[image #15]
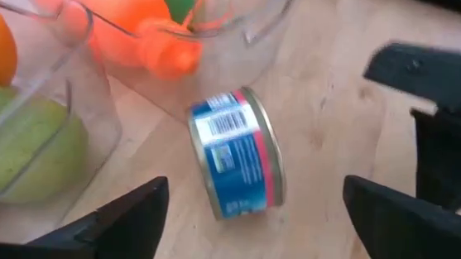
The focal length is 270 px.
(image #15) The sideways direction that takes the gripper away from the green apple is right.
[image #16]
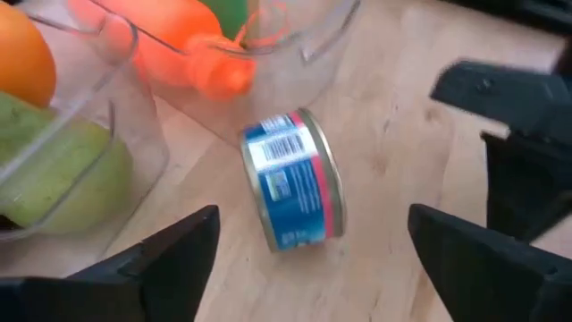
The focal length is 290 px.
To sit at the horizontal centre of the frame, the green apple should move right.
